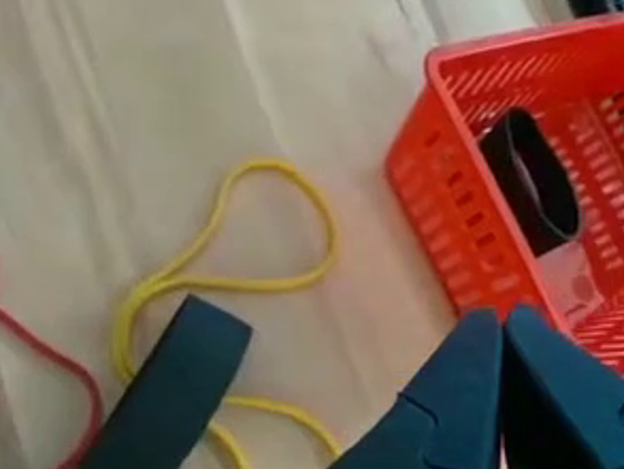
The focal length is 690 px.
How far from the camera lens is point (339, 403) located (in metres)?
0.21

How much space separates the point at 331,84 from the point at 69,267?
0.358ft

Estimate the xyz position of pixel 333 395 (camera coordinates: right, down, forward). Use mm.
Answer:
(7, 48, 211)

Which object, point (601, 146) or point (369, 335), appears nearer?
point (369, 335)

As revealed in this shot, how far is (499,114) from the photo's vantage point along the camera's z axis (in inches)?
10.28

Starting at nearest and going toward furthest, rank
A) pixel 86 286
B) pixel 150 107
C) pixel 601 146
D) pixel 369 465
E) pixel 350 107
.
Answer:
1. pixel 369 465
2. pixel 86 286
3. pixel 150 107
4. pixel 350 107
5. pixel 601 146

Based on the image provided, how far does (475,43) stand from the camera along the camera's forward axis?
0.21 m

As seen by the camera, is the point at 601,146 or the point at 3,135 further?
the point at 601,146

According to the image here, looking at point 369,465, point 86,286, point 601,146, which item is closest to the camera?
point 369,465

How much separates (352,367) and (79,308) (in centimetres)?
7.9

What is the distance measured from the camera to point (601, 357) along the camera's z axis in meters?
0.21

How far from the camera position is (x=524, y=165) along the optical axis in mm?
258

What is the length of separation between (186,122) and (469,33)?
0.14 m

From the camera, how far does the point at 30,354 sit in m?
0.18

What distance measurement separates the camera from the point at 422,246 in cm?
24.1

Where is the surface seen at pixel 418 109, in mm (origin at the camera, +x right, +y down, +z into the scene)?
(33, -39, 211)

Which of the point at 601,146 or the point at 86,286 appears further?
the point at 601,146

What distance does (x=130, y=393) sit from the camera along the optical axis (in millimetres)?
176

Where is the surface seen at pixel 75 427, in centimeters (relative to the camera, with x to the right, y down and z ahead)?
(-5.6, 4.7, 18.3)

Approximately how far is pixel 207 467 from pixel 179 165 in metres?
0.09

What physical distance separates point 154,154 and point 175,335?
0.06 metres

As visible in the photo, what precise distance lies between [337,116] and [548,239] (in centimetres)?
8.9

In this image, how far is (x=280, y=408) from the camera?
202mm
